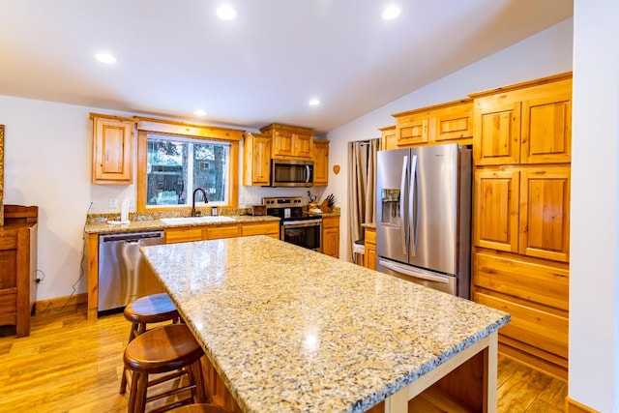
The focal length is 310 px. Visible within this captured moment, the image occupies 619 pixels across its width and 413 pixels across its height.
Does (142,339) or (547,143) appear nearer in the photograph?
(142,339)

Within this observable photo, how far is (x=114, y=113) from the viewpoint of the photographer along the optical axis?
3.57 m

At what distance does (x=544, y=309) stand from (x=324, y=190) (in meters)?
3.50

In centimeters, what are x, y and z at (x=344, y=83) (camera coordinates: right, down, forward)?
(39, -135, 343)

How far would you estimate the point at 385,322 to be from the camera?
101 cm

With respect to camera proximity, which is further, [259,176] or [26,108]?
[259,176]

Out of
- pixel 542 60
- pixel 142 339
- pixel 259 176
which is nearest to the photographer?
pixel 142 339

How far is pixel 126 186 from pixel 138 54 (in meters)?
1.75

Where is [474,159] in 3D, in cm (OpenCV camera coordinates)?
(142, -41, 270)

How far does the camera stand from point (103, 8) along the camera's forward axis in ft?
6.47

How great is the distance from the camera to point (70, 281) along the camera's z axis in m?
3.44

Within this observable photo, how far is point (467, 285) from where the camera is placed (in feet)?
8.98

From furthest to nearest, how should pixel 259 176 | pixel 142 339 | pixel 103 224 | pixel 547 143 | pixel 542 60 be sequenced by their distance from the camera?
pixel 259 176 → pixel 103 224 → pixel 542 60 → pixel 547 143 → pixel 142 339

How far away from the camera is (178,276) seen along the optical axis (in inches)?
58.1

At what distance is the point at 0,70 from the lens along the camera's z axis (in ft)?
8.49

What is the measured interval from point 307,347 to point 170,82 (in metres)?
2.99

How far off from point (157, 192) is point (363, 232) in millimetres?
2922

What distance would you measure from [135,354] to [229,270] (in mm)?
524

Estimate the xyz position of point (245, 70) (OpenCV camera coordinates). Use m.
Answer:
(-0.60, -1.27, 2.92)

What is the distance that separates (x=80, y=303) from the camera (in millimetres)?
3479

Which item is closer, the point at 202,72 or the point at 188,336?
the point at 188,336

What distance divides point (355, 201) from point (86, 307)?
3.58m

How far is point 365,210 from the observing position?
15.5 ft
